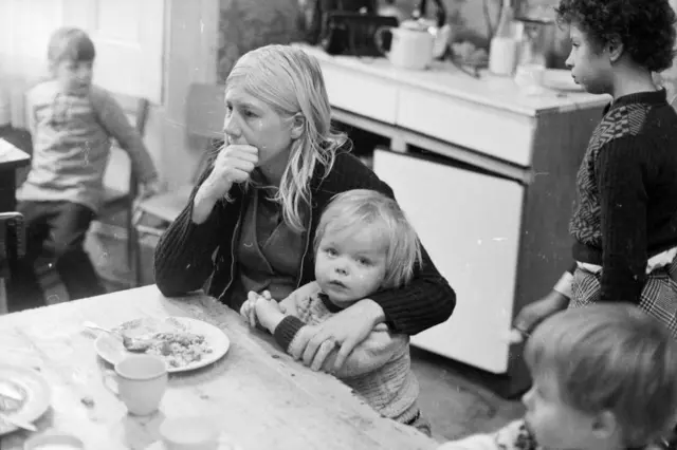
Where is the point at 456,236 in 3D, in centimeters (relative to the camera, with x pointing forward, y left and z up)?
(307, -35, -3)

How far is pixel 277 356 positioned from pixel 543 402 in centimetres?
56

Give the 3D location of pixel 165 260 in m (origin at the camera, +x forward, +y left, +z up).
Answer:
(1.87, 0.32, -0.06)

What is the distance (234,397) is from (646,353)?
2.07 feet

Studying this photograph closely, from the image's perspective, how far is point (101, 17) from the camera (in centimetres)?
368

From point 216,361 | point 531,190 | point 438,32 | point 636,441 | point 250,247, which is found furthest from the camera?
point 438,32

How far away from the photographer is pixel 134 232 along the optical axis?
12.0 ft

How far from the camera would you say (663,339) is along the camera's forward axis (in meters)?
1.18

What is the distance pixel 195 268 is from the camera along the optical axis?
1.88 m

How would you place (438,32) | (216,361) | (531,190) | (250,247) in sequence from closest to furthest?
(216,361), (250,247), (531,190), (438,32)

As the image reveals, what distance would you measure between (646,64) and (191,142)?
2119mm

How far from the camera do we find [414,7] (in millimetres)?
3713

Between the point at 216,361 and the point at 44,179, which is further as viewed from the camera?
the point at 44,179

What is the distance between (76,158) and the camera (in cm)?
330

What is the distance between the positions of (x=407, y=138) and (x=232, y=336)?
5.02 ft

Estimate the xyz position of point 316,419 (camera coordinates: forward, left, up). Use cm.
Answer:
(147, 3, -28)

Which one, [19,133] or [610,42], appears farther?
[19,133]

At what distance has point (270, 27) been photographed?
3.74 m

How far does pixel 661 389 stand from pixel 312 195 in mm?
893

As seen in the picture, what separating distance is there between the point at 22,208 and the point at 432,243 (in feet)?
4.32

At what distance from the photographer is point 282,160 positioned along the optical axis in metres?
1.95

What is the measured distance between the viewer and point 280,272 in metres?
1.94

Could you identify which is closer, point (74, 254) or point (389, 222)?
point (389, 222)
